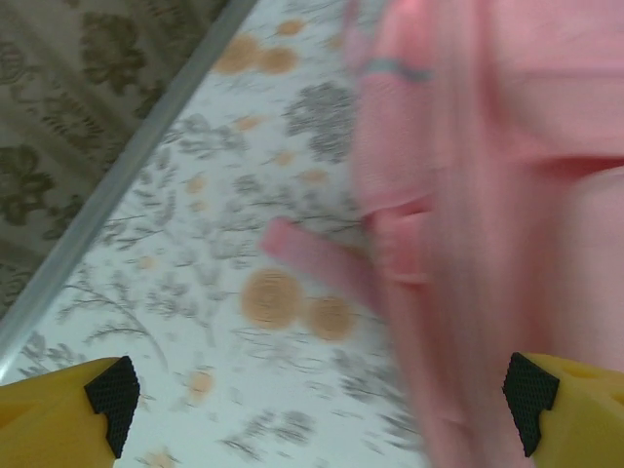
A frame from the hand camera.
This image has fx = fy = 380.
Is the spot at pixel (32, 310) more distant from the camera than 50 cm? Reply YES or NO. NO
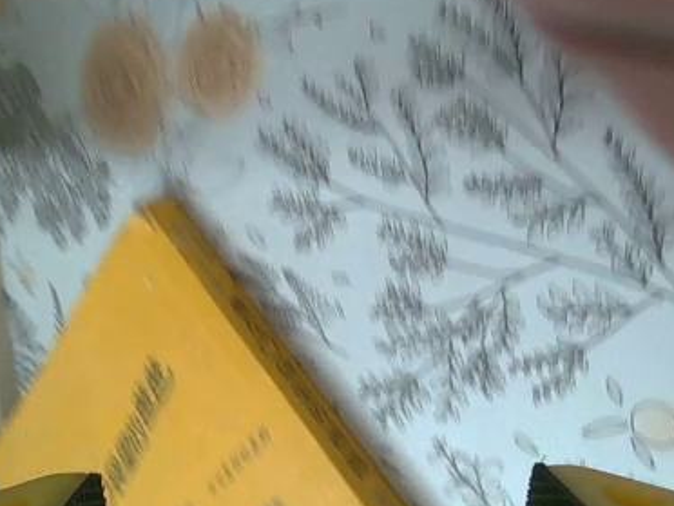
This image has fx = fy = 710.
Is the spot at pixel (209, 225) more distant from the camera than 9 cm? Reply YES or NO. YES
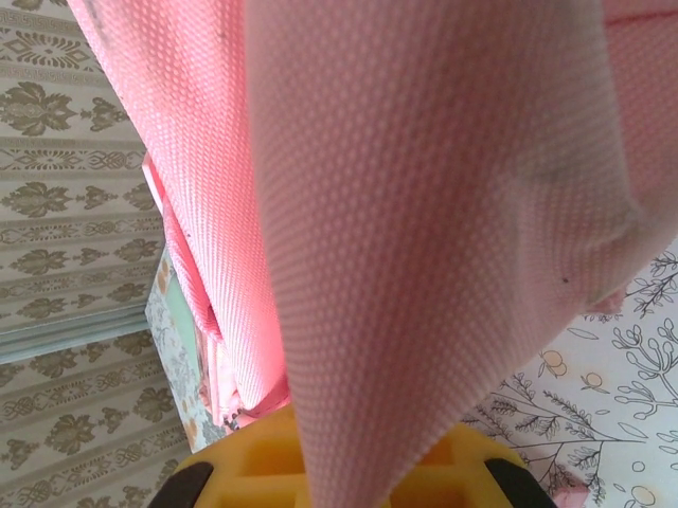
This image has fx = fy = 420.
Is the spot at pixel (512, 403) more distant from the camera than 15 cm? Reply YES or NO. YES
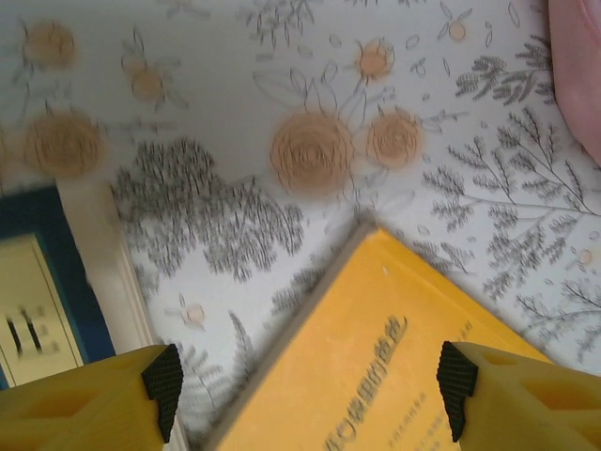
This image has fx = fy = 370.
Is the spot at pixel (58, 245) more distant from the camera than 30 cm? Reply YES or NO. NO
